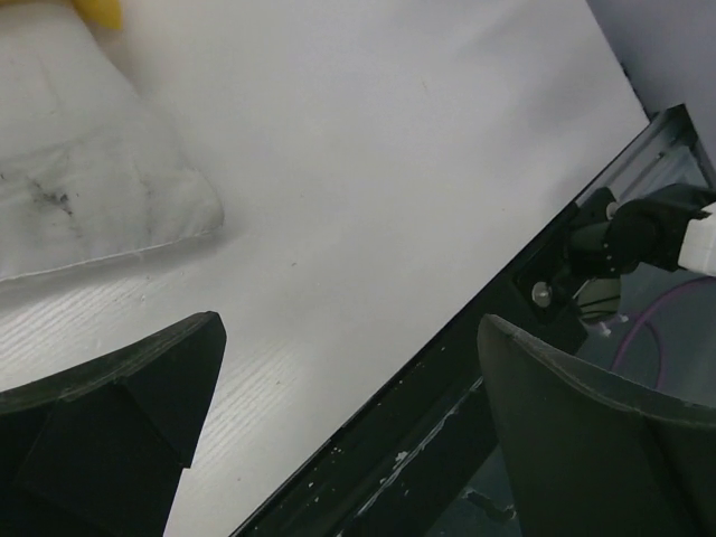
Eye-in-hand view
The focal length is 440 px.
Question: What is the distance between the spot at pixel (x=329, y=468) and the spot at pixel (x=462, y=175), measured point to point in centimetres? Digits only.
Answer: 32.5

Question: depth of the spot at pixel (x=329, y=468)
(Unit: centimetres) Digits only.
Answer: 39.5

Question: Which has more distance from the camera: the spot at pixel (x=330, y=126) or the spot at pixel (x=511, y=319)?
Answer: spot at pixel (x=511, y=319)

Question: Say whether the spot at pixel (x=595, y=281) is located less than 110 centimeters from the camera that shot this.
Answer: yes

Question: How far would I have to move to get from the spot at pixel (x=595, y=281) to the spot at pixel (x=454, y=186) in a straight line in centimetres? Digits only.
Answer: 22.2

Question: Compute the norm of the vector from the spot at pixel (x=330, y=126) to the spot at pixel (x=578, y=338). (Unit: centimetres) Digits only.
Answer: 37.8

